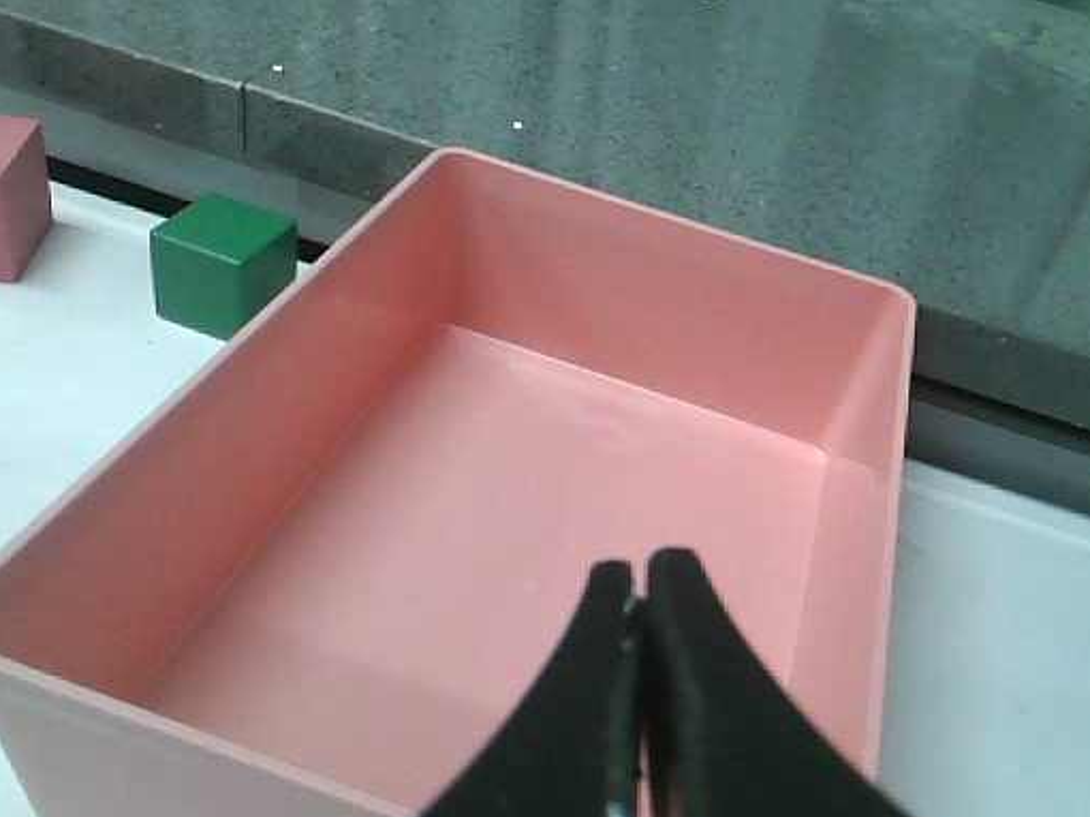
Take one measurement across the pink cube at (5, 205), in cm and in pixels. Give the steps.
Real size ≈ 8.1 cm
Opposite edges: (5, 116), (5, 281)
Size in the image = 281 - 116 = 165 px
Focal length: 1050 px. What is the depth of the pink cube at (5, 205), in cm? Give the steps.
Distance from the camera = focal length · real size / size in the image = 1050 · 8.1 / 165 = 51.5 cm
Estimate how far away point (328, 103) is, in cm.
53.4
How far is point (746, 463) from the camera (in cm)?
52.2
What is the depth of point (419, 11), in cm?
65.6
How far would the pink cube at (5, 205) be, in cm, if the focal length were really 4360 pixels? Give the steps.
Distance from the camera = focal length · real size / size in the image = 4360 · 8.1 / 165 = 214.0 cm
